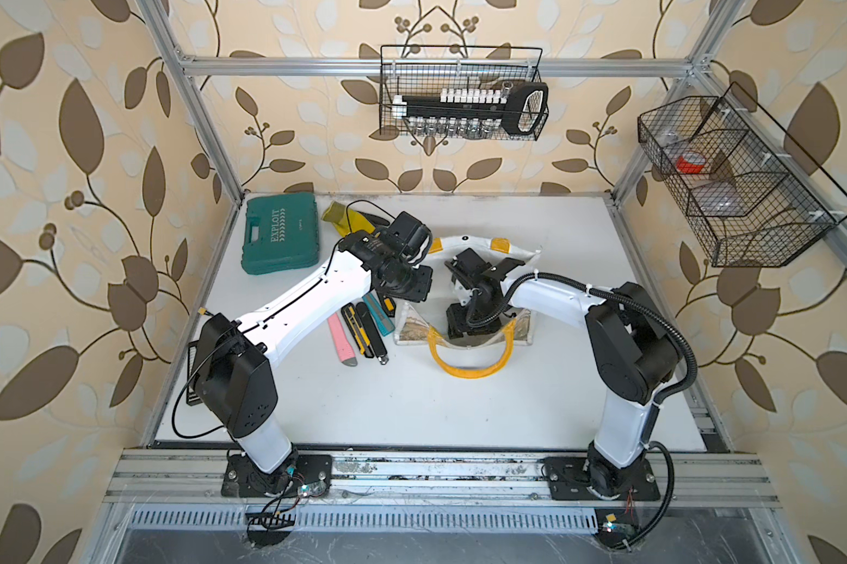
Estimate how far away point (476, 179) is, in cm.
123.4
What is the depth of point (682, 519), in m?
0.708
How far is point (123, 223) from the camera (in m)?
0.781
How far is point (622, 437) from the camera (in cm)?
59.4
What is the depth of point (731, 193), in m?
0.796
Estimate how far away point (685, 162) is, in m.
0.823
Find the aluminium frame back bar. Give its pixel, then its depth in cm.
(364, 66), 93.5 cm
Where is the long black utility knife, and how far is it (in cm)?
(379, 350), 90.6 cm
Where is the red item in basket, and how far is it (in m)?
(687, 163), 0.821 m
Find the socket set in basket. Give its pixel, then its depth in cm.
(517, 108), 84.5 cm
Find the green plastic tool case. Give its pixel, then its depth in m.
(280, 230), 1.081 m
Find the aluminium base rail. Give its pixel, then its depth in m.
(145, 477), 0.766 m
